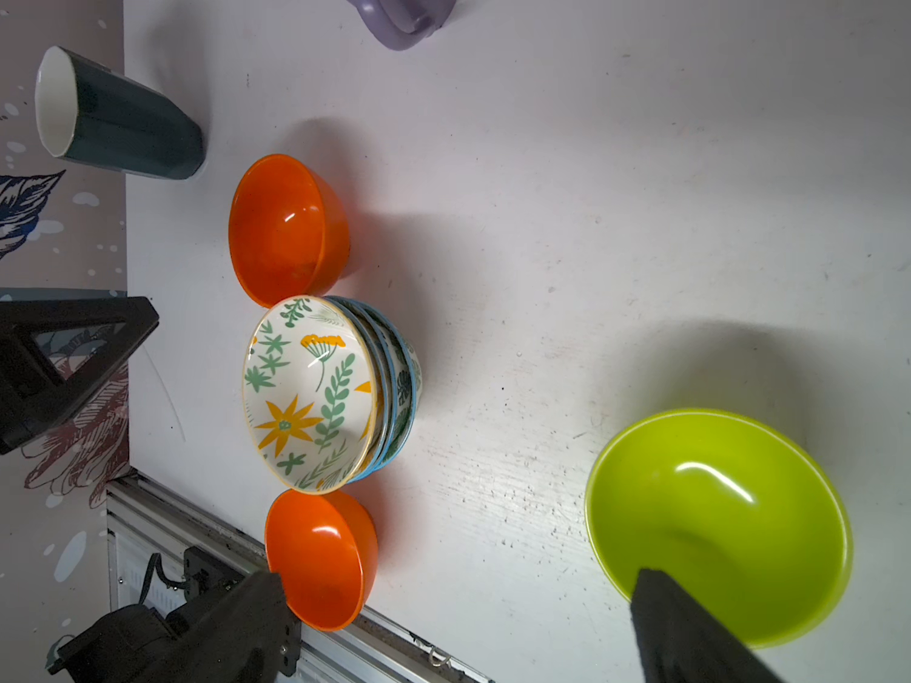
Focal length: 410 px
How far is the orange bowl seen at (320, 529) displaced sideways from the gripper fingers? Give it in centimeters.

12.3 cm to the left

How far must the end effector move forward until its tips are level with the leaf-printed white bowl seen at (308, 372)? Give it in centimeters.

20.6 cm

What is the lateral distance, with direction, from the gripper tips to the leaf-printed white bowl seen at (308, 372)? Give it in centimeters.

11.3 cm to the left

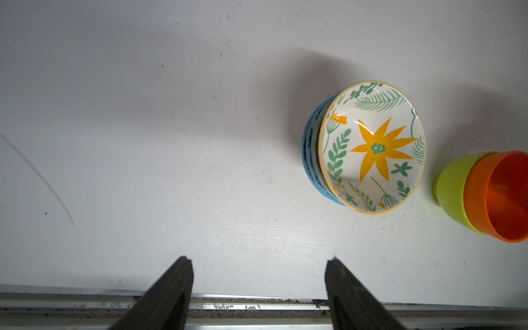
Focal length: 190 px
How far is the floral yellow-flower bowl seen at (371, 143) displaced sideways from the gripper fingers? Give it in centimeters.

13.5 cm to the right

How far must the end effector move forward until its tips are level with the lime green bowl seen at (450, 181)? Give it in centimeters.

16.4 cm

What is the lateral distance, with direction, from the gripper tips to the lime green bowl seen at (450, 181)? Give it in centimeters.

27.4 cm to the right

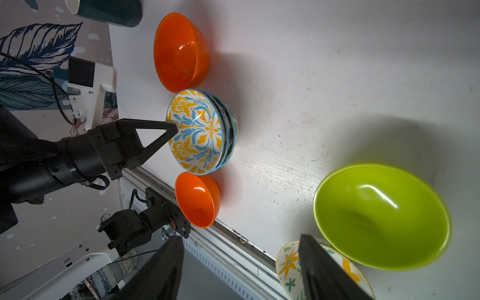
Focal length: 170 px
How far is the lime green bowl seen at (382, 218) displaced sideways from the gripper fingers? Give it in centimeters.

17.1 cm to the right

How far must the end effector move forward until its tips are level with the lime green bowl seen at (382, 218)? Give it in centimeters.

8.6 cm

What is the lateral distance, with direction, from the gripper tips to the orange bowl seen at (197, 191)? Give it in centimeters.

9.7 cm to the left

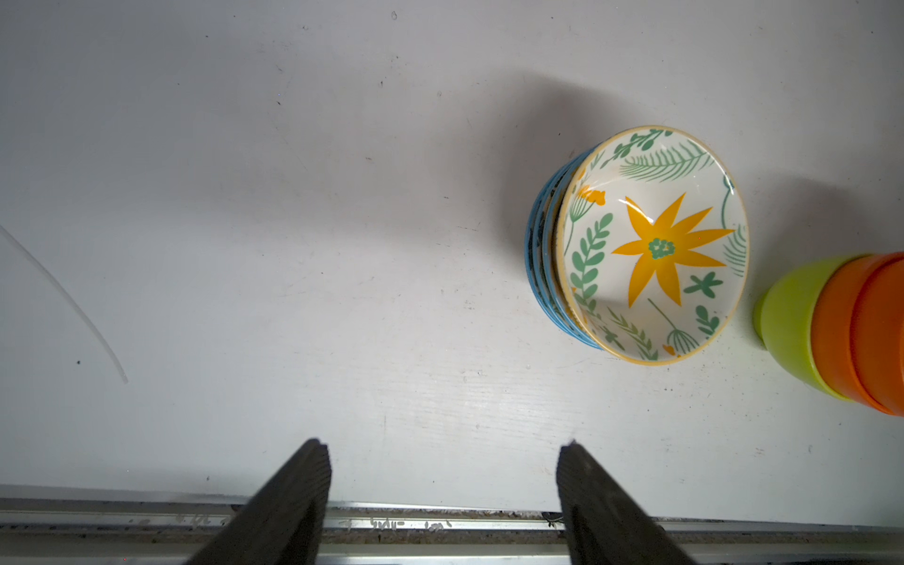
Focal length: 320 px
How far is the floral yellow-flower bowl seen at (651, 255) displaced sideways from the gripper fingers? Give it in centimeters.

14.1 cm to the right

How far must the end effector move forward until its tips are level with the floral yellow-flower bowl seen at (651, 255)? Give it in centimeters.

13.9 cm

What is the lateral distance, with direction, from the gripper tips to the lime green bowl seen at (783, 310)? Give it in centimeters.

28.0 cm to the right

